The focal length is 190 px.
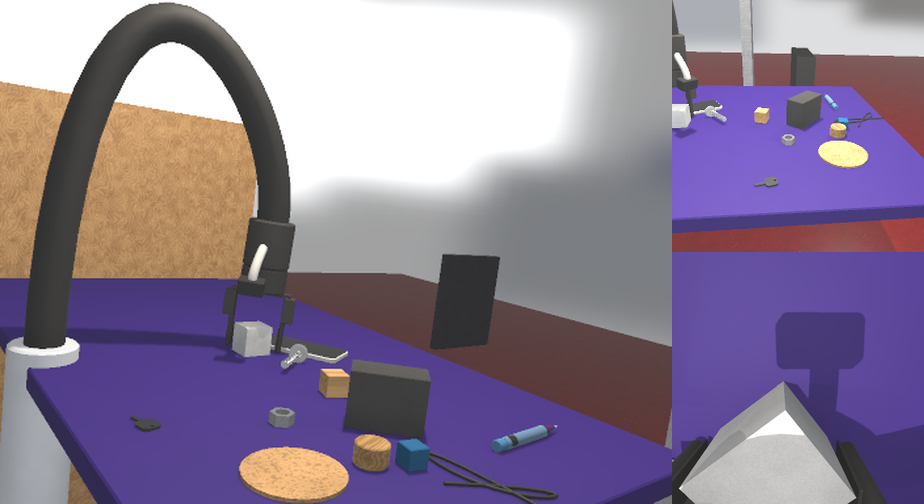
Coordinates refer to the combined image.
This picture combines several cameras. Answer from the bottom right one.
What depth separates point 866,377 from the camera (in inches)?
4.23

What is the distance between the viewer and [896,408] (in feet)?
0.369

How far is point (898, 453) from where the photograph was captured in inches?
4.67

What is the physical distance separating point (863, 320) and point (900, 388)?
4.4cm

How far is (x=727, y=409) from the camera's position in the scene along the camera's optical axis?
10.4 cm

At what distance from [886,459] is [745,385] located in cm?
9.6

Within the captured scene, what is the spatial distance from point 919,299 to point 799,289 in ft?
0.208

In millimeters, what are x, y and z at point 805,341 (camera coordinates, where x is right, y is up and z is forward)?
(4, 19, 101)

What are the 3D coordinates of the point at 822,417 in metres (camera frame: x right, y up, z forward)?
(0.014, -0.022, 0.110)

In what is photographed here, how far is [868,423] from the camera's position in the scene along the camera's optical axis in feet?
0.371

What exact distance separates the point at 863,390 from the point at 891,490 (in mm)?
70

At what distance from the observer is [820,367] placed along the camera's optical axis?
0.341 ft

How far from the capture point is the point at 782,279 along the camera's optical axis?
0.307 feet

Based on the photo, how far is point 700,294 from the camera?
9.2cm

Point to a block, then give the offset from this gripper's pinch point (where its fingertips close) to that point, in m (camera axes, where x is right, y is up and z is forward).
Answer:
[770, 459], offset (0.005, 0.014, -0.043)
